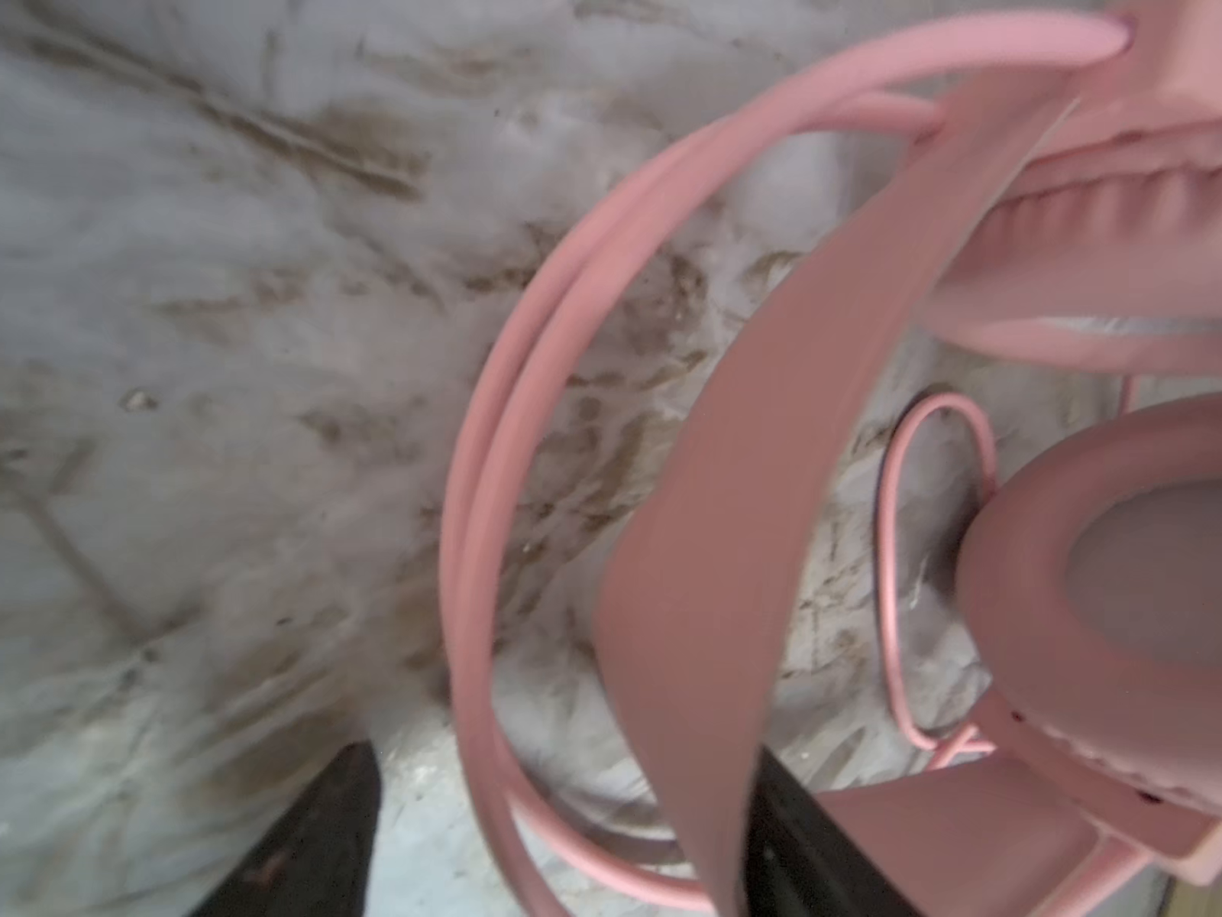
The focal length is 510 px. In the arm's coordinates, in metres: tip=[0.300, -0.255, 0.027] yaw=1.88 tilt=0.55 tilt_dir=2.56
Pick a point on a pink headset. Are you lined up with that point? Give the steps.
Pink headset: at (1078, 231)
Spot straight below the gripper: (514, 723)
Gap right in the image ≈ 0.083 m
Gap up in the image ≈ 0.091 m
Image right, in the arm's axes = (cos(yaw), sin(yaw)) = (cos(1.88), sin(1.88)) = (-0.304, 0.953)
Image up, in the arm's axes = (-sin(yaw), cos(yaw)) = (-0.953, -0.304)
Move = gap right × image right + gap up × image up = 0.083 × (-0.304, 0.953) + 0.091 × (-0.953, -0.304) = (-0.112, 0.051) m
New position = tip + move = (0.300, -0.255) + (-0.112, 0.051) = (0.188, -0.204) m
Length of the move = √((-0.112)² + 0.051²) = 0.123 m
Lined up (within 0.02 m)? 0.123 ≥ 0.02, so no
